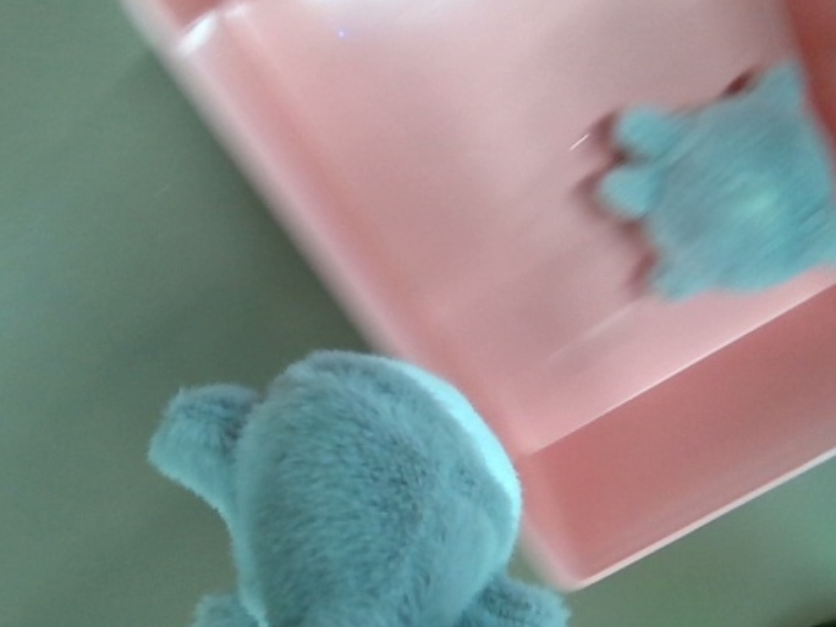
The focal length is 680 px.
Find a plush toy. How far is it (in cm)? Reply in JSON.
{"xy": [365, 529], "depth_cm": 13.7}
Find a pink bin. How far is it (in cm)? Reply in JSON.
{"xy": [382, 265], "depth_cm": 35.0}
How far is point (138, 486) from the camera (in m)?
0.395
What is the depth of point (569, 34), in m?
0.313
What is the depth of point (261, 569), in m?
0.133
